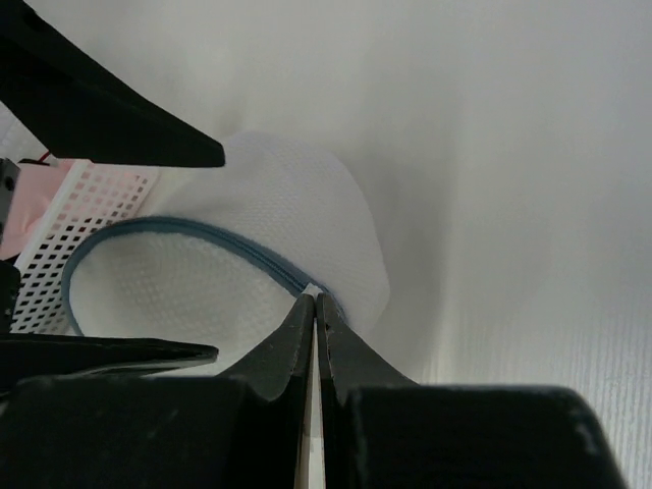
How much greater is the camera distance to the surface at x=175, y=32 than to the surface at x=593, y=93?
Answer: 0.192 m.
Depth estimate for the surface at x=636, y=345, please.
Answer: 0.234 m.
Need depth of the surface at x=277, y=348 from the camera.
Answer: 0.092 m.
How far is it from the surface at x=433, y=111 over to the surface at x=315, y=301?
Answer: 0.235 m.
